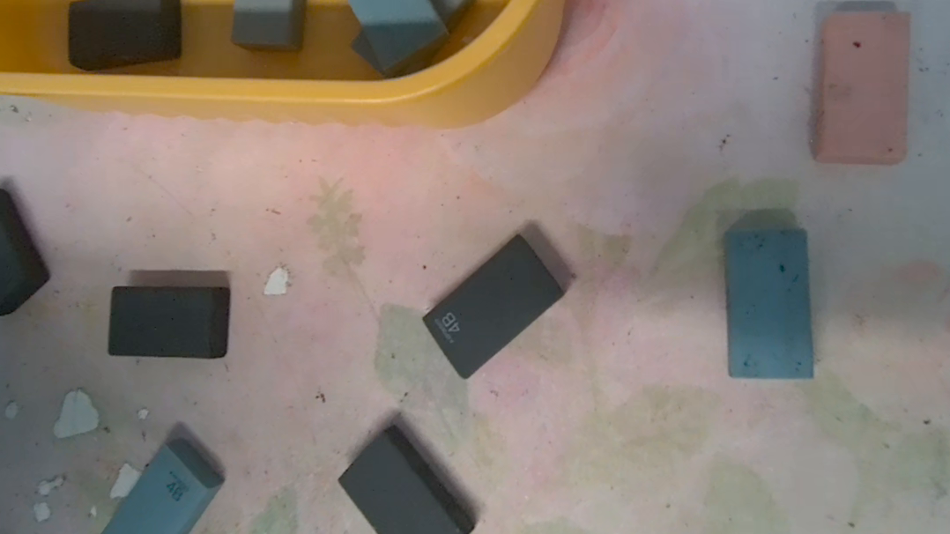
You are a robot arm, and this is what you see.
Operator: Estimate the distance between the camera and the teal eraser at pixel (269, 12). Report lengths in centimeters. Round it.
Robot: about 22 cm
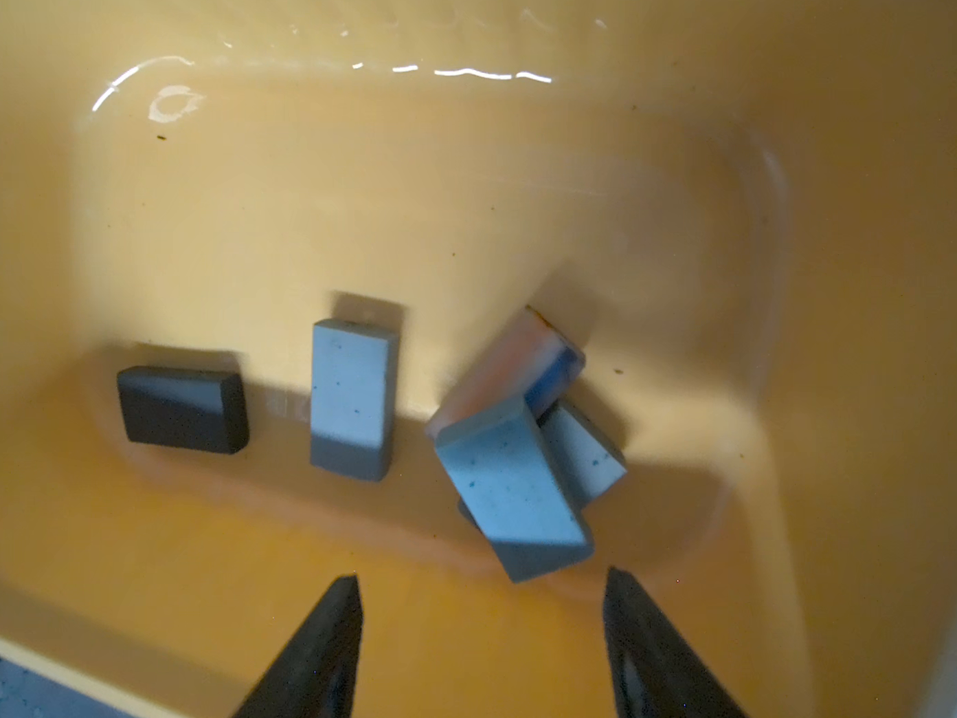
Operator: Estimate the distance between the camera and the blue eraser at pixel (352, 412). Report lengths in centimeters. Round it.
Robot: about 14 cm
